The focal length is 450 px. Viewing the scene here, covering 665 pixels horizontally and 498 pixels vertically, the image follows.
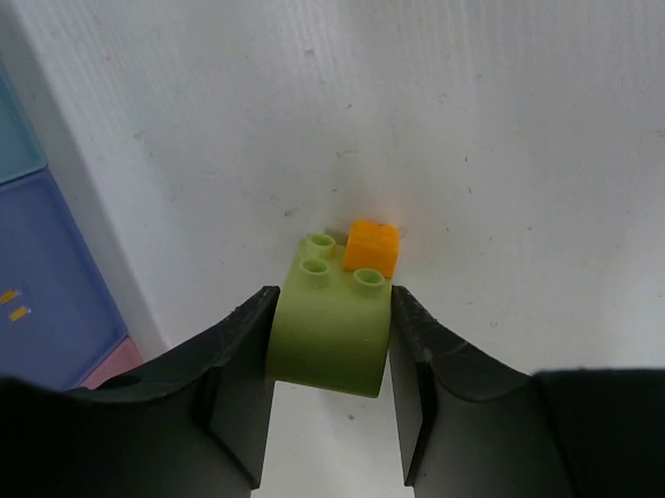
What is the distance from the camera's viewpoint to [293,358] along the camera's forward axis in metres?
0.118

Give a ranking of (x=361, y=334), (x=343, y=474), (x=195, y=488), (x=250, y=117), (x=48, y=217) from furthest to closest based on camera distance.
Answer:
(x=343, y=474) → (x=48, y=217) → (x=250, y=117) → (x=361, y=334) → (x=195, y=488)

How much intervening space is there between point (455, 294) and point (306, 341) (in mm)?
62

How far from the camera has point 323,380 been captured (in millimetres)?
120

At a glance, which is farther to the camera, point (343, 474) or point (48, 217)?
point (343, 474)

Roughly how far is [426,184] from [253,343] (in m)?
0.073

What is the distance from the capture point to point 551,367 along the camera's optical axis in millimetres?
159

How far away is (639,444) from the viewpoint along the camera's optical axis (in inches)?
1.19

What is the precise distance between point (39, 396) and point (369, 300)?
9.3 centimetres

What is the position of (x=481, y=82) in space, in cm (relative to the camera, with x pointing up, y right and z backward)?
(4.7, 4.2, -12.4)

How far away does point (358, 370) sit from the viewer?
4.63 inches

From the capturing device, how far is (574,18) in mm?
113

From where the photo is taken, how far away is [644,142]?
122 mm

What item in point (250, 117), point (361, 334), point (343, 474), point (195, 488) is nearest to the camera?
point (195, 488)

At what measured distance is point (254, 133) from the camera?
0.144m

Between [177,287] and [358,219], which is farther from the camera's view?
[177,287]

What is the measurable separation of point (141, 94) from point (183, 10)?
30mm

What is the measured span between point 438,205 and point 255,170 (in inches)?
2.40

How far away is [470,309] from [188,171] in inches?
4.27

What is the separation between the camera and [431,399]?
0.203ft

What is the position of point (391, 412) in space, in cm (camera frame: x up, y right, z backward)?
(-6.7, 2.4, -18.4)

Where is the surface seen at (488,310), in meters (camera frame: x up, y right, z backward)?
(-0.021, 0.054, -0.154)

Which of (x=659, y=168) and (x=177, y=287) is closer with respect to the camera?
(x=659, y=168)
